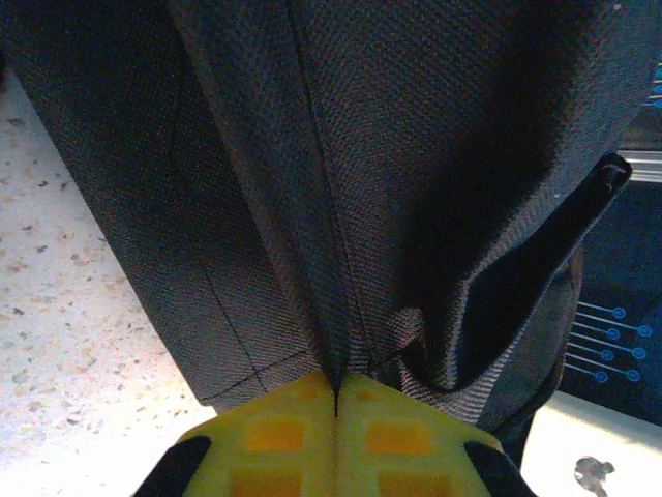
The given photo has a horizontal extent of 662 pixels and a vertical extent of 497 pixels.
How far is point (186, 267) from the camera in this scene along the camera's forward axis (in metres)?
0.108

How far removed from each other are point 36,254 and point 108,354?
1.65 inches

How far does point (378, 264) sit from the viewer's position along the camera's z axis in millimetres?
89

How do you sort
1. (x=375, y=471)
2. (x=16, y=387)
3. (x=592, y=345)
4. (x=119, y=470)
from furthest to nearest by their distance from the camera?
(x=592, y=345) > (x=119, y=470) > (x=16, y=387) > (x=375, y=471)

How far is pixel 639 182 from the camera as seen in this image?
694mm

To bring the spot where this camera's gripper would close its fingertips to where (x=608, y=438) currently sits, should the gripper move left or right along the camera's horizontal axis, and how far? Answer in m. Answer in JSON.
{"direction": "right", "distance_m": 0.325}

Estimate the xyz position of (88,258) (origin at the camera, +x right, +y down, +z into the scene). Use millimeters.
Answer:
(-77, 3, 127)

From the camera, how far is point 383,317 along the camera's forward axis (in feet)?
0.300

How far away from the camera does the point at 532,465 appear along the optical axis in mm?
507

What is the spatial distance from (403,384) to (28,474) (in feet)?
0.405

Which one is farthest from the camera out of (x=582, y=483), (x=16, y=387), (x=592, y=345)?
(x=592, y=345)

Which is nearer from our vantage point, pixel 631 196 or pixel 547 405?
pixel 547 405

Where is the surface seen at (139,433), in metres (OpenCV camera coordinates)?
(-0.073, 0.071, 0.152)

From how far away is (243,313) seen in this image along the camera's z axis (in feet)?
0.352

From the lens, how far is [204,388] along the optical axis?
4.80 inches

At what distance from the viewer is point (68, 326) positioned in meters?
0.127

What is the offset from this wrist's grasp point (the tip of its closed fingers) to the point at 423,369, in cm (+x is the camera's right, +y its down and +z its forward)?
(2.1, -0.5, 0.4)

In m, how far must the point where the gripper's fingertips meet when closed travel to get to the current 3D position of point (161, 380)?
0.093

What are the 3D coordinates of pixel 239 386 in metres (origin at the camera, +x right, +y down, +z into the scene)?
(-0.027, 0.040, 0.117)

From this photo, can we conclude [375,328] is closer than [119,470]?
Yes

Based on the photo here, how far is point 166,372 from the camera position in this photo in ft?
0.513

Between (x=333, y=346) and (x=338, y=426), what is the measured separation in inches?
0.68

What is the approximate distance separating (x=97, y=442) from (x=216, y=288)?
0.085 m

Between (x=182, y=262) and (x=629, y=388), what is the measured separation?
77.7cm

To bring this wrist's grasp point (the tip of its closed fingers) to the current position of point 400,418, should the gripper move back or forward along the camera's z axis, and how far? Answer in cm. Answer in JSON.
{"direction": "back", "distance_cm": 2.3}

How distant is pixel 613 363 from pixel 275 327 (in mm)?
755

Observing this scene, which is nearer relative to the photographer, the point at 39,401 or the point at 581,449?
the point at 39,401
